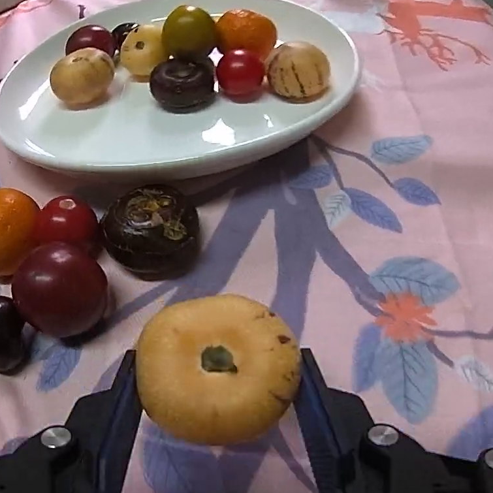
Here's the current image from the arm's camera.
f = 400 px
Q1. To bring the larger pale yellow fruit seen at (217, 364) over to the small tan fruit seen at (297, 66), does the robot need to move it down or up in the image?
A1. Up

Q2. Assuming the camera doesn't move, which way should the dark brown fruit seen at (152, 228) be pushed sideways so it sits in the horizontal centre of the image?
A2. Right

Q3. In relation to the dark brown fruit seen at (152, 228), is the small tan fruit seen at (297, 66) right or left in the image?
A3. Right

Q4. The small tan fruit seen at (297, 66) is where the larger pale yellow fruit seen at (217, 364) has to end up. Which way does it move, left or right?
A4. Right

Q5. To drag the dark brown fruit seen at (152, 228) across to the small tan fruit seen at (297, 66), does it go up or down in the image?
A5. Up

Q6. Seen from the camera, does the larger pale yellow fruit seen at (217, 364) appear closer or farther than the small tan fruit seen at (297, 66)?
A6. Closer

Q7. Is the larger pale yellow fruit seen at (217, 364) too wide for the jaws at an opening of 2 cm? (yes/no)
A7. Yes

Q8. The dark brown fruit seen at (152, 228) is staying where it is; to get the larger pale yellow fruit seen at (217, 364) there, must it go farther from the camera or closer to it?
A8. Farther

